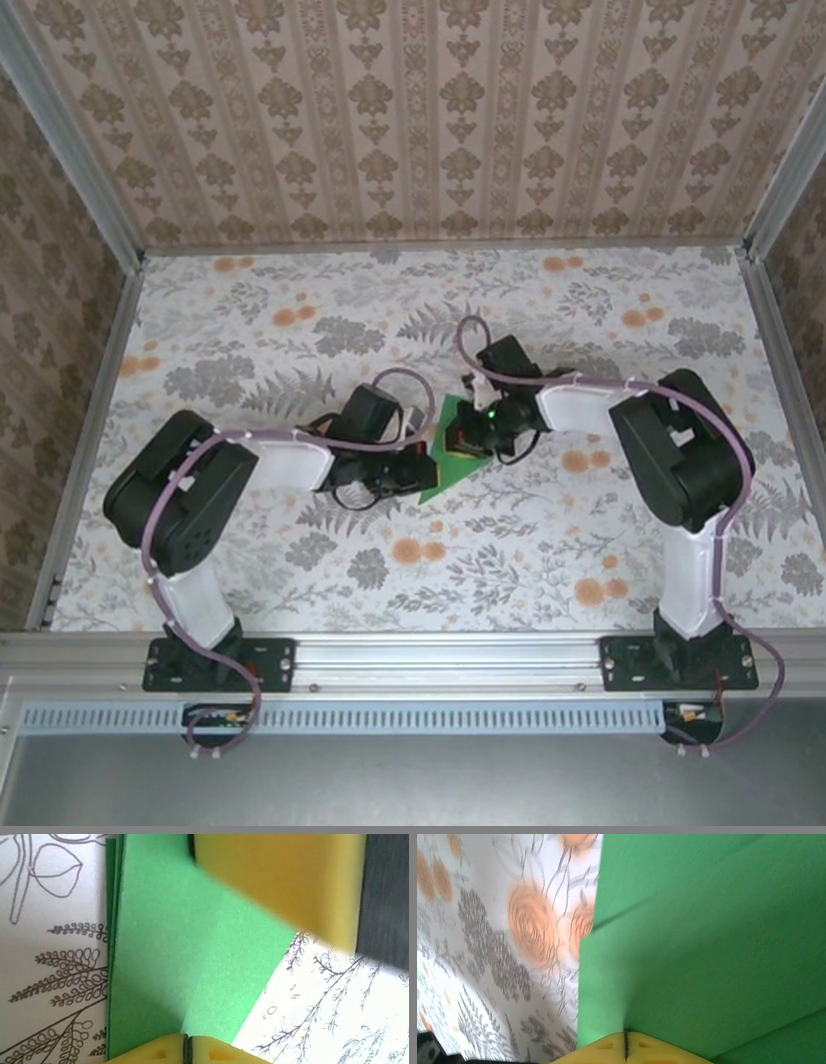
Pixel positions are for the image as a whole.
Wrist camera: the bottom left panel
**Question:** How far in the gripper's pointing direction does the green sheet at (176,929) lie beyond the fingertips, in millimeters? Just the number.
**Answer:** 6

